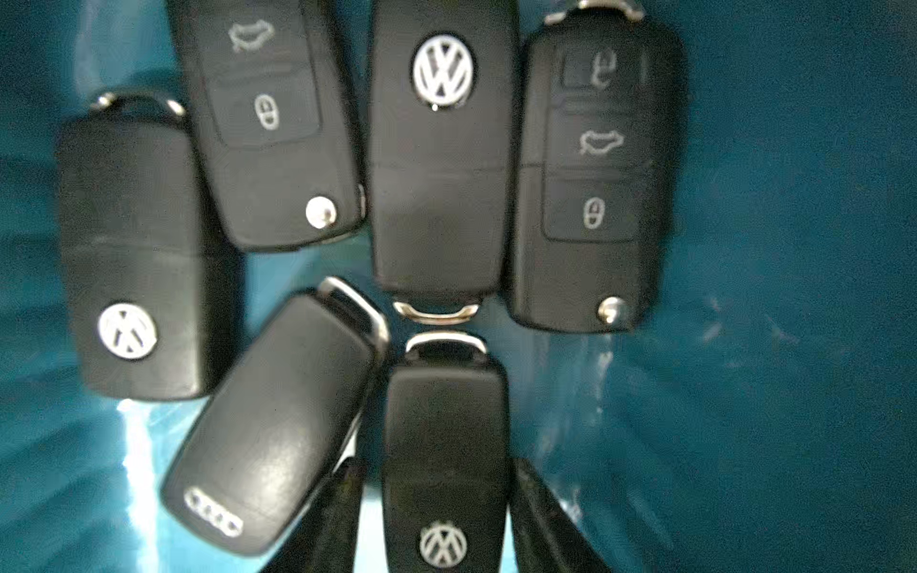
required lateral move for the black car key @ 265,78 ... left
remaining stroke from the jaw tips to the black car key @ 265,78 ... 10 mm
Up/down to aim the fingers at the black car key @ 265,78 (camera frame) ... up
